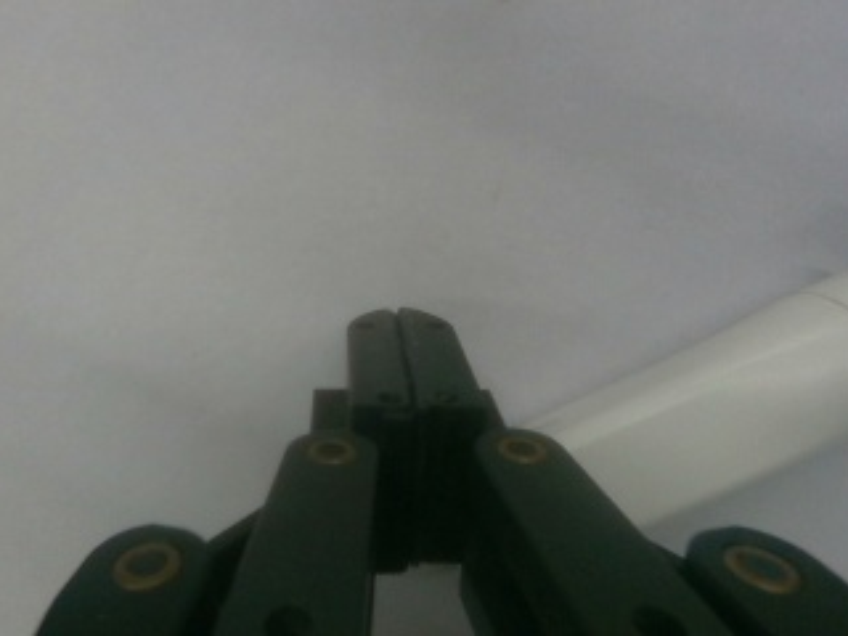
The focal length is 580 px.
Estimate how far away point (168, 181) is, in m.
0.126
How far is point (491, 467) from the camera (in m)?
0.068
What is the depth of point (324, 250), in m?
0.121
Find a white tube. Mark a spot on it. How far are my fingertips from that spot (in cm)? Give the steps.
Where the fingertips would meet: at (389, 351), depth ~ 11.2 cm
White tube: at (738, 385), depth ~ 11.0 cm
Forward = object depth - fingertip depth = 11.0 - 11.2 = -0.2 cm
Right of the fingertips ~ 6.7 cm
Down from the fingertips ~ 0.6 cm
Total distance = sqrt(forward**2 + right**2 + down**2) = sqrt((-0.2)**2 + 6.7**2 + 0.6**2) = 6.7 cm
